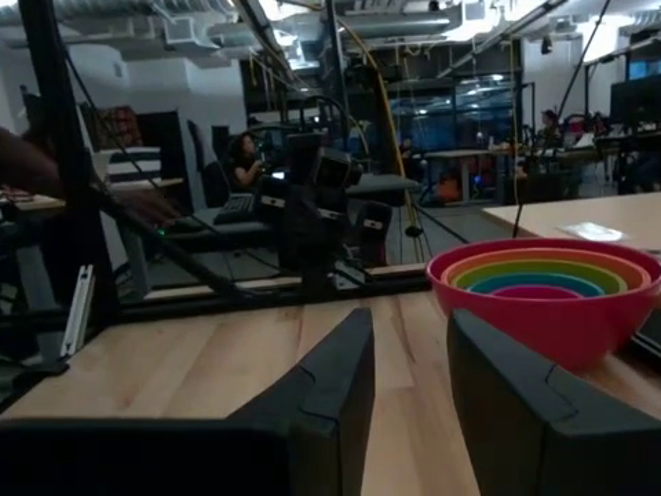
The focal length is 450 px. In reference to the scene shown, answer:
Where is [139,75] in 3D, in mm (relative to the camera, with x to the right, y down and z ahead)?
(-1981, -1805, 4813)

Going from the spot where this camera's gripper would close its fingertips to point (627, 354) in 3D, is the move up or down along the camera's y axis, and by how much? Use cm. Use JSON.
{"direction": "down", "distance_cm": 10.2}

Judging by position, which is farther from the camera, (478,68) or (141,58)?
(478,68)

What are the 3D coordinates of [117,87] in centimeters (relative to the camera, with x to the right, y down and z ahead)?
(-218.0, -165.2, 476.0)

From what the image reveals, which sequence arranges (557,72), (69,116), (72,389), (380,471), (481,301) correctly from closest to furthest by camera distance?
1. (380,471)
2. (481,301)
3. (72,389)
4. (69,116)
5. (557,72)

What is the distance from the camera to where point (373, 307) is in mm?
732

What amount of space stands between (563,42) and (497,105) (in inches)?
42.43

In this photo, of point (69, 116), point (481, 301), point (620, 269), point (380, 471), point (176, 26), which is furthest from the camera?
point (176, 26)

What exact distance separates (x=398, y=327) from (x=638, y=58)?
5.944 metres

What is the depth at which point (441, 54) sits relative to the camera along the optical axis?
5388 mm

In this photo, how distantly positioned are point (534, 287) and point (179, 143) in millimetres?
4487

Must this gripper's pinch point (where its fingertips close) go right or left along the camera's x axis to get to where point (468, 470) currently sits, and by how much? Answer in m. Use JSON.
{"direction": "right", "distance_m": 0.093}

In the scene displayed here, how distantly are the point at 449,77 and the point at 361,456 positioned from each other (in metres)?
5.851

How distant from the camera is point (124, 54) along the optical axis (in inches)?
187.12

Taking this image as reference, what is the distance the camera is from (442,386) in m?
0.477

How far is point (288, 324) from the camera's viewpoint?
27.93 inches

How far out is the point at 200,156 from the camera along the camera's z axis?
15.326ft

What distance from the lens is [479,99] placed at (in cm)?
535.0

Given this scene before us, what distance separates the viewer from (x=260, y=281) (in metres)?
0.924

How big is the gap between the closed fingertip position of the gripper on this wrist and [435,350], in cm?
47.7

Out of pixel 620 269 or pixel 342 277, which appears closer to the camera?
pixel 620 269

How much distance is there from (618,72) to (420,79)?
7.608 feet

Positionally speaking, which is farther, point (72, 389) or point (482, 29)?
point (482, 29)

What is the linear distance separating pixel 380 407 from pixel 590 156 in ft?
14.972

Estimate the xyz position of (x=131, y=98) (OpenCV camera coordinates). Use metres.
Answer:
(-2.063, -1.557, 4.810)

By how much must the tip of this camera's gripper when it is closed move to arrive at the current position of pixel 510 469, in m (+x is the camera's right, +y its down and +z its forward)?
(0.009, 0.016, -0.040)

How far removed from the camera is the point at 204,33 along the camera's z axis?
4.791 m
